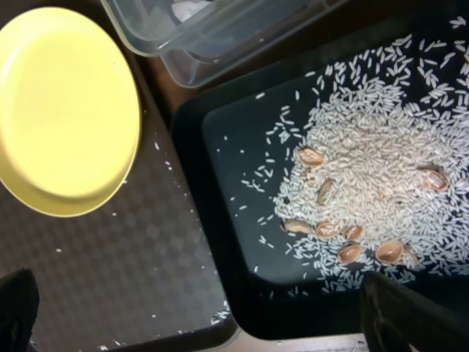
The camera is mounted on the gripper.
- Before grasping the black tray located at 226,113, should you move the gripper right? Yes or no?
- Yes.
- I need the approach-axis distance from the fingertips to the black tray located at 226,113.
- Roughly 18.3 centimeters.
